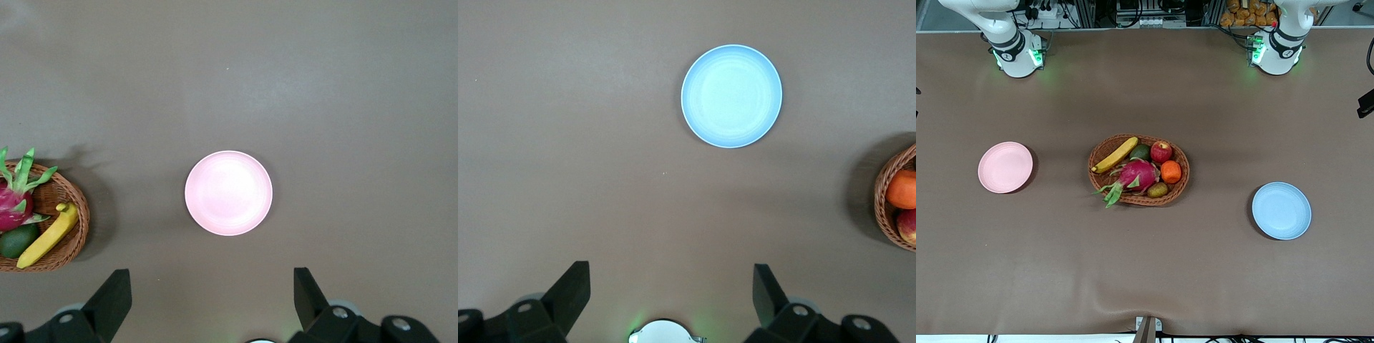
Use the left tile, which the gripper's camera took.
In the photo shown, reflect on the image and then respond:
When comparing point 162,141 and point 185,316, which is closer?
point 162,141

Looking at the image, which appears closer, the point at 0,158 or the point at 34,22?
the point at 0,158

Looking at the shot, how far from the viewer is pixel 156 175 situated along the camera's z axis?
64.1 cm

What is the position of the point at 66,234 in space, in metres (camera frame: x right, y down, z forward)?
(-0.372, 0.139, 0.621)

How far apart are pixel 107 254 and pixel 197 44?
53.8cm

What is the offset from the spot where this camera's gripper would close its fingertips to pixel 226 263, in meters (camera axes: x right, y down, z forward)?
(0.000, 0.162, 0.513)

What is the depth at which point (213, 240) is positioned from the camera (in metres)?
0.667

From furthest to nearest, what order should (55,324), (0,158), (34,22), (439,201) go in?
(439,201), (34,22), (0,158), (55,324)

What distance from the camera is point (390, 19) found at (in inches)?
23.03

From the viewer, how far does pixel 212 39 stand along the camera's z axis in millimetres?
592

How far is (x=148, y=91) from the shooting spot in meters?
0.610

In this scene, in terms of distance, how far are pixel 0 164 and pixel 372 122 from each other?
0.777 metres

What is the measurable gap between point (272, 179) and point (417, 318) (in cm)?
52.2

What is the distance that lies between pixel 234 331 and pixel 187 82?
62.5 centimetres

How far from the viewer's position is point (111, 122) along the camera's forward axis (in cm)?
62.1

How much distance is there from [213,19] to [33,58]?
1.321 ft

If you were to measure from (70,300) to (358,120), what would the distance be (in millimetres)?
826

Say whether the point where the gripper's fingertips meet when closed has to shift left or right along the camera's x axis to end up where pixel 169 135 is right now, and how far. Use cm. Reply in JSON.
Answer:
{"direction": "left", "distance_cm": 12.8}

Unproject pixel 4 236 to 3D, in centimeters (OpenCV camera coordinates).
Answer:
(-48.7, 13.7, 59.1)

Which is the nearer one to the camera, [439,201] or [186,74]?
[186,74]

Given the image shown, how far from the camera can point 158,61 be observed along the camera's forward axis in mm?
599

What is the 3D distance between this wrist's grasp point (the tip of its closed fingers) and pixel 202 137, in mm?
486

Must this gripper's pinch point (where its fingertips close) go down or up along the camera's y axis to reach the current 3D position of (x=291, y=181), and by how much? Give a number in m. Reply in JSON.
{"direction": "up", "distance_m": 0.038}

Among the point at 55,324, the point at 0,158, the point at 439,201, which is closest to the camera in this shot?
the point at 55,324

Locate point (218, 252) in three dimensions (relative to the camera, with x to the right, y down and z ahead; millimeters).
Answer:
(-29, 194, 672)

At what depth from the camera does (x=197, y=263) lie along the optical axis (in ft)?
2.220

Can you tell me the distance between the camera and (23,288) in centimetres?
68.8
